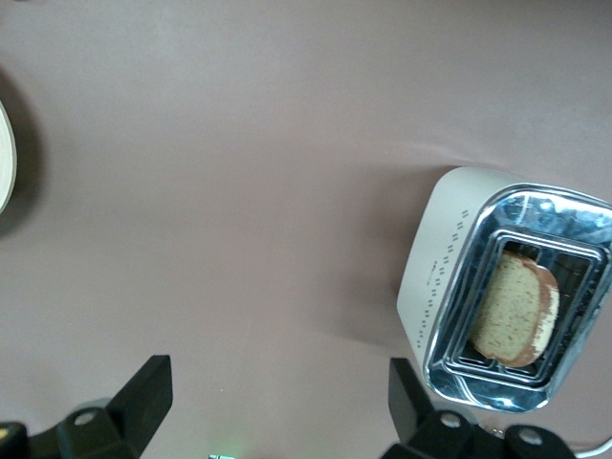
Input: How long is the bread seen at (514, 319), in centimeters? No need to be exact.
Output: 10 centimeters.
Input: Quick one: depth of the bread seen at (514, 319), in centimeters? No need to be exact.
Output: 35 centimeters.
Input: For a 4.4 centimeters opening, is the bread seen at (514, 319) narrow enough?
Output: No.
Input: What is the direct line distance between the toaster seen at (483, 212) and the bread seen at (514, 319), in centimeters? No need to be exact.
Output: 11 centimeters.
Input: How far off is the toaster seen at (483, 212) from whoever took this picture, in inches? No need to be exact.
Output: 14 inches.
